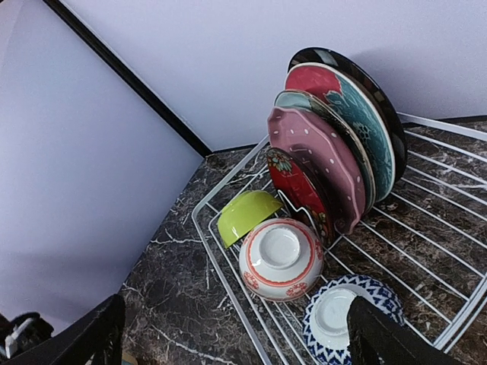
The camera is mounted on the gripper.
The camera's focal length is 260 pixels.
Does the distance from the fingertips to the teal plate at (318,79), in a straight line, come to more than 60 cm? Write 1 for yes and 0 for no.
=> 0
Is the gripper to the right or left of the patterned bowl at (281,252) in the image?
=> Left
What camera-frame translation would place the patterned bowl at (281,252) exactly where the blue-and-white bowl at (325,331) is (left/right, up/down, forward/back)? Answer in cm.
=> Right by 3.4 cm, down by 6.3 cm, back by 7.0 cm
